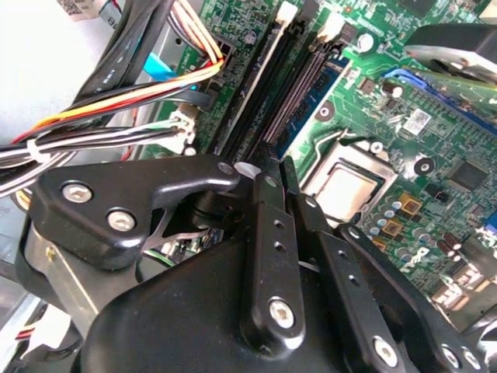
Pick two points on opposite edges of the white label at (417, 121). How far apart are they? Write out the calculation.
Actual size ~ 1.3 cm
Edge pixels: (410, 132), (424, 112)
Size in pixels = sqrt((424 - 410)**2 + (132 - 112)**2) = 24 px
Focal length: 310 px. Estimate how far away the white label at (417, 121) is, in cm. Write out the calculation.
Depth = focal length * actual size / size in pixels = 310 * 1.3 / 24 = 16.8 cm
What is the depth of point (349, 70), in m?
0.160
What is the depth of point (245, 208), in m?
0.112
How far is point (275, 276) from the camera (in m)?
0.076
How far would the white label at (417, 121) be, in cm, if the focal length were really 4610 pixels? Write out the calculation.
Depth = focal length * actual size / size in pixels = 4610 * 1.3 / 24 = 249.7 cm
